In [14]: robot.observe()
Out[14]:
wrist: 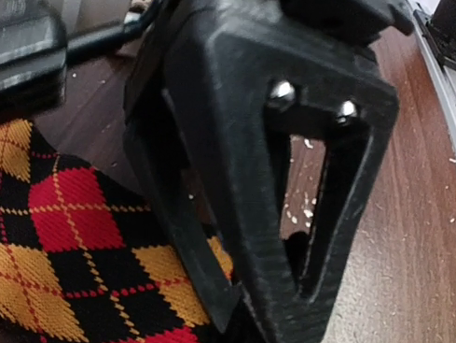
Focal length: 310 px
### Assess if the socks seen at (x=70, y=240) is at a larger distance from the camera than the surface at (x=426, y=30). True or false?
false

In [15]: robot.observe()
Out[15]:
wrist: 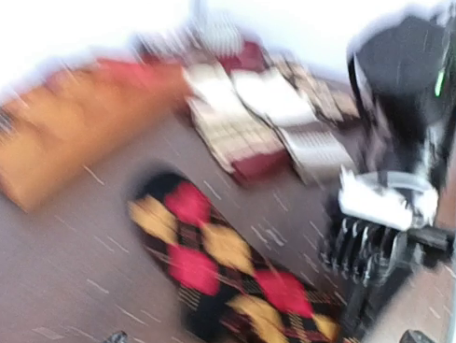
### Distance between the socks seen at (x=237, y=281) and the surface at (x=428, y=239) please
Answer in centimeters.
About 15.0 centimeters.

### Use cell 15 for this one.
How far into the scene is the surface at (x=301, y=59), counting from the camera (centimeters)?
Looks like 74.7 centimeters.

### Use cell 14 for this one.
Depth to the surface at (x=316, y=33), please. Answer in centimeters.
It's 6.7 centimeters away.

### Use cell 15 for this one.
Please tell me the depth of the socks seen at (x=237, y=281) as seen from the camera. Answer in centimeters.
About 24.5 centimeters from the camera.

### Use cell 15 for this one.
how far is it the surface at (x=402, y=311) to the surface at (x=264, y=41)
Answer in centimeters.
roughly 73.7 centimeters

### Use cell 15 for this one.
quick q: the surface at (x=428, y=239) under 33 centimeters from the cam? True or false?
true

